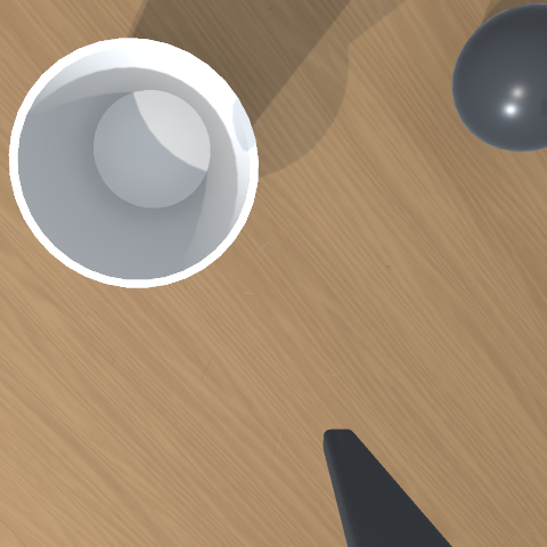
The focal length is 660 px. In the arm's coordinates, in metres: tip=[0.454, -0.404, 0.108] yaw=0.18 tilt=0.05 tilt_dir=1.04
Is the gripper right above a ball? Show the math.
Ball: at (530, 78)
Going straight down, the gripper lands at: (177, 239)
Gap right in the image ≈ 0.144 m
Gap up in the image ≈ 0.074 m
Image right, in the arm's axes = (cos(yaw), sin(yaw)) = (cos(0.18), sin(0.18)) = (0.984, 0.179)
Image up, in the arm's axes = (-sin(yaw), cos(yaw)) = (-0.179, 0.984)
Move = gap right × image right + gap up × image up = 0.144 × (0.984, 0.179) + 0.074 × (-0.179, 0.984) = (0.128, 0.099) m
Target = tip + move = (0.454, -0.404) + (0.128, 0.099) = (0.582, -0.305) m
Length of the move = √(0.128² + 0.099²) = 0.162 m
Lined up (within 0.02 m)? 0.162 ≥ 0.02, so no
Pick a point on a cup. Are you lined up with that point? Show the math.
Cup: at (133, 162)
Going straight down, the gripper lands at: (177, 239)
Gap right in the image ≈ -0.019 m
Gap up in the image ≈ 0.039 m
Image right, in the arm's axes = (cos(yaw), sin(yaw)) = (cos(0.18), sin(0.18)) = (0.984, 0.179)
Image up, in the arm's axes = (-sin(yaw), cos(yaw)) = (-0.179, 0.984)
Move = gap right × image right + gap up × image up = -0.019 × (0.984, 0.179) + 0.039 × (-0.179, 0.984) = (-0.026, 0.035) m
Target = tip + move = (0.454, -0.404) + (-0.026, 0.035) = (0.428, -0.369) m
Length of the move = √((-0.026)² + 0.035²) = 0.044 m
Lined up (within 0.02 m)? 0.044 ≥ 0.02, so no
